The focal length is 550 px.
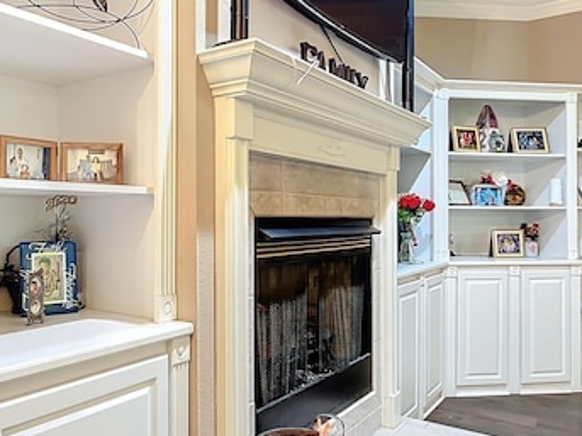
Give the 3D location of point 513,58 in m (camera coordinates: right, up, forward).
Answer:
(1.77, 1.31, 4.87)

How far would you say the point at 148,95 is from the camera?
1467 millimetres

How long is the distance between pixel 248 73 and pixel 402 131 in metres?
1.33

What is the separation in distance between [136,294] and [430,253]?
2959mm

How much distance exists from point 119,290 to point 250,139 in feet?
1.90

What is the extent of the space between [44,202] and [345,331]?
147 cm

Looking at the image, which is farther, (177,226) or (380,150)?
(380,150)

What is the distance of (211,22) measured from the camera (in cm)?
156

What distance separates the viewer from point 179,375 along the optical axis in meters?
1.45

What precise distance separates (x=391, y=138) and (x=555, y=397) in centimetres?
266

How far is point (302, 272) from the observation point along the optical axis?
86.4 inches

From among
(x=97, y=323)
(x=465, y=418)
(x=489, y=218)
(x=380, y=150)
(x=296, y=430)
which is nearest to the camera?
(x=97, y=323)

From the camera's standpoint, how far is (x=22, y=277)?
138 centimetres

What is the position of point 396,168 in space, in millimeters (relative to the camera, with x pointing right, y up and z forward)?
(490, 242, 2807)

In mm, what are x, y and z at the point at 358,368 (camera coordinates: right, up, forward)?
(284, -673, 2575)

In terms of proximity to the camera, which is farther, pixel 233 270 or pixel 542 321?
pixel 542 321

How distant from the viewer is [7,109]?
1481 mm

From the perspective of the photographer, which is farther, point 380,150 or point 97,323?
point 380,150

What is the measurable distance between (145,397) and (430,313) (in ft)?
8.62

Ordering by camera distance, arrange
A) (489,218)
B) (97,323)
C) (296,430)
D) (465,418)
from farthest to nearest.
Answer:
(489,218) > (465,418) > (296,430) > (97,323)

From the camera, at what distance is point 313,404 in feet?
7.17

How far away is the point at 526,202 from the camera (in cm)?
465

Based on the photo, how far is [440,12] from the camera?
4.63m
